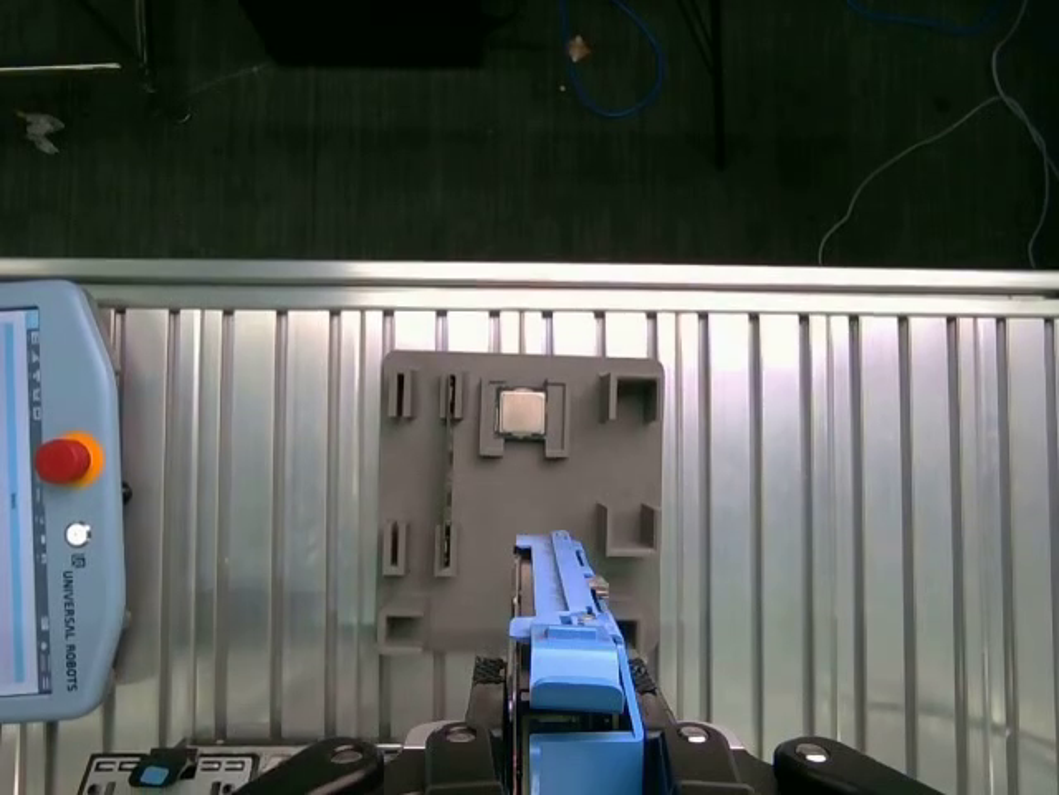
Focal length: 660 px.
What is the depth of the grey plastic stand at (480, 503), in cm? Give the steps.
Physical span ≈ 19.9 cm
Edges: (381, 502), (659, 507)
Span in the image = √((659 - 381)² + (507 - 502)²) = 278 px
Depth = focal length · physical span / span in the image = 660 · 19.9 / 278 = 47.2 cm
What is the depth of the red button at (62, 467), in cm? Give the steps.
Physical span ≈ 2.9 cm
Edges: (62, 439), (62, 484)
Span in the image = 484 - 439 = 45 px
Depth = focal length · physical span / span in the image = 660 · 2.9 / 45 = 42.5 cm
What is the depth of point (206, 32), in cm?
130.3
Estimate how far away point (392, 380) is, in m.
0.463
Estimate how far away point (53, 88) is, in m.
1.284
